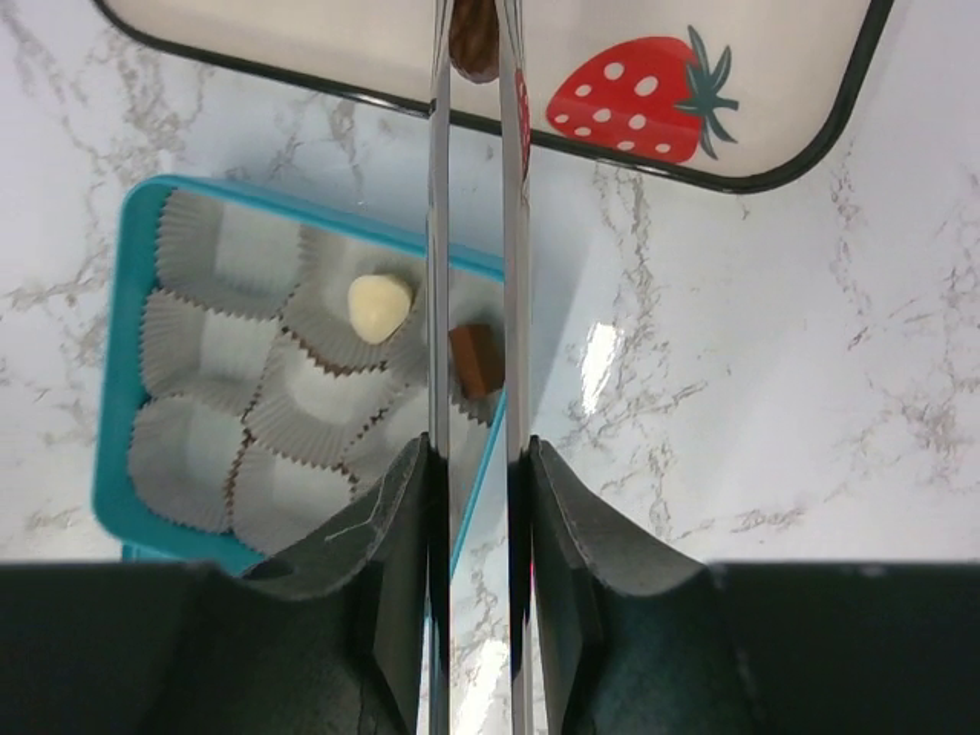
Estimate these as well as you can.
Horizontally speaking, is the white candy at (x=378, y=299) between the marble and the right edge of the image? no
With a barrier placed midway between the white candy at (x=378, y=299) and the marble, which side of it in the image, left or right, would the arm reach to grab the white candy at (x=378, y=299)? left
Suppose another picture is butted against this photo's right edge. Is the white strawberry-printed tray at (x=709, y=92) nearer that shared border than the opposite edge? yes
